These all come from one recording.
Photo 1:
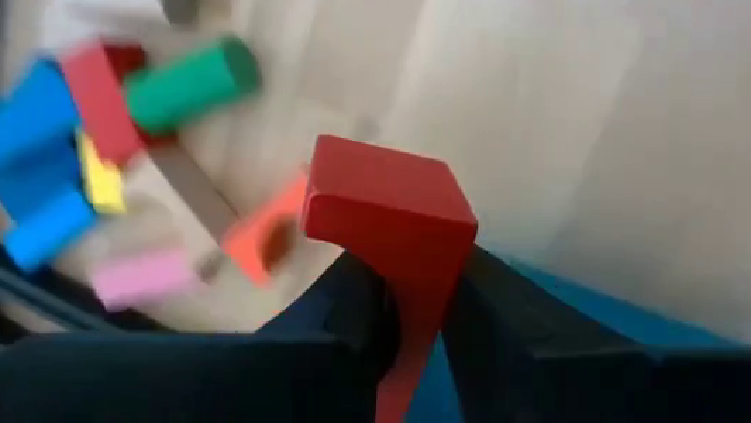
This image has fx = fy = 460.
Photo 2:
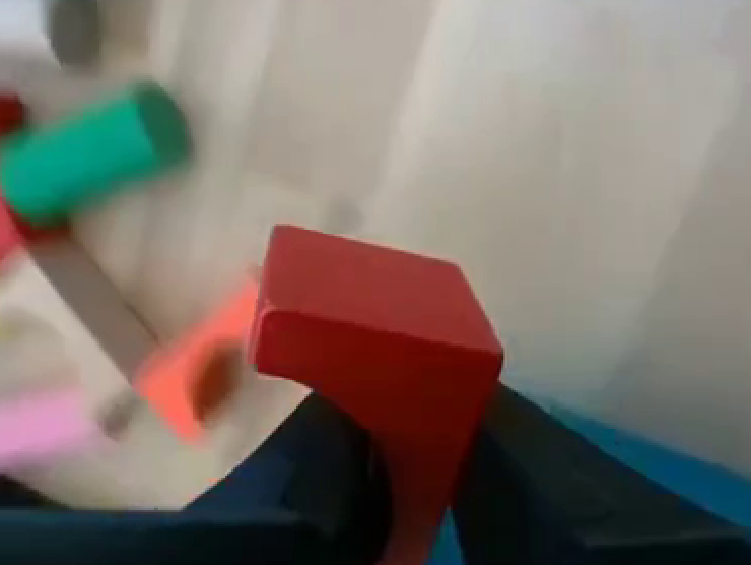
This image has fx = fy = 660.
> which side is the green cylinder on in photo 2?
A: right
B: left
B: left
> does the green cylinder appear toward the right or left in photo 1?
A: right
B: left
B: left
